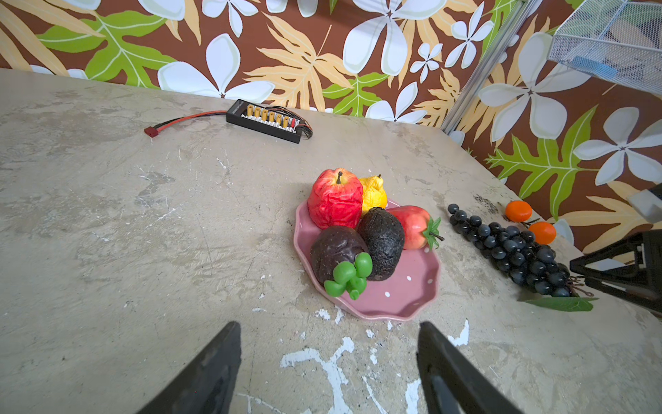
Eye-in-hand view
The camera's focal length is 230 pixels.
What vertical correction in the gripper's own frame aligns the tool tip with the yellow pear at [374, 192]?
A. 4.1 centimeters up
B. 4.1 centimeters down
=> B
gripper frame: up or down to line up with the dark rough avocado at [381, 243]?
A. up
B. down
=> B
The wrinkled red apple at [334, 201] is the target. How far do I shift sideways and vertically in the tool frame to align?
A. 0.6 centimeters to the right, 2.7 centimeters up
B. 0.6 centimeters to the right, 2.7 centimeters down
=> B
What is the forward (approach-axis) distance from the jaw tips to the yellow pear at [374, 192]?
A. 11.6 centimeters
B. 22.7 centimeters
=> B
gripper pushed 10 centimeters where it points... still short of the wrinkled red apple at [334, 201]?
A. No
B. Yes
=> B
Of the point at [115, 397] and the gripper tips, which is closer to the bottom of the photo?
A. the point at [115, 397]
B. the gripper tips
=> A
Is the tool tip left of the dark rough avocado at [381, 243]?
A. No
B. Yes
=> B
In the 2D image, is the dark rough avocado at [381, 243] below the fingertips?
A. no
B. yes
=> A
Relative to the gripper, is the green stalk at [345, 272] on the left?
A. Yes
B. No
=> B
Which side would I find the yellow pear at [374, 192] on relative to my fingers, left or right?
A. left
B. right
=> B
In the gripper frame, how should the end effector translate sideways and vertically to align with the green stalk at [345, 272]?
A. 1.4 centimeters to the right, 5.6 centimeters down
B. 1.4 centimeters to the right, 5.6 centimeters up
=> A
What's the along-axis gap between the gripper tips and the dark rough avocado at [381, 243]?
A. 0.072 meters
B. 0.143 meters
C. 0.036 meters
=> B
